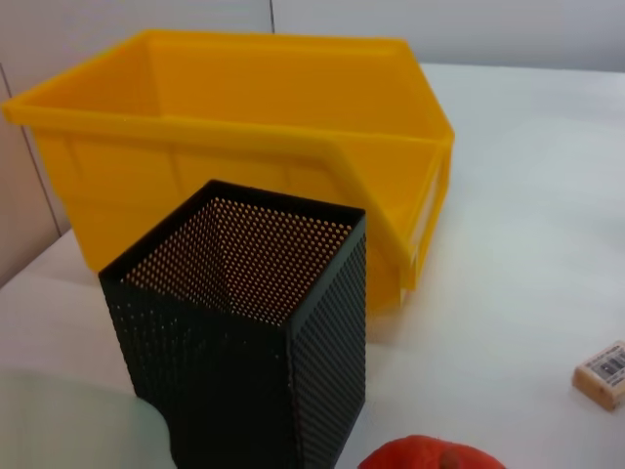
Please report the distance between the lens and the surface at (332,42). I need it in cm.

36.8

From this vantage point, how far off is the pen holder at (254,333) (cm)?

18.0

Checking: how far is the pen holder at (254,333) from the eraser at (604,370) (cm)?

18.3

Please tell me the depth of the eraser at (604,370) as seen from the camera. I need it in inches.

10.9

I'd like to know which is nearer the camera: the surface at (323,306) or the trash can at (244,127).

surface at (323,306)

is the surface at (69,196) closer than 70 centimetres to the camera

Yes.

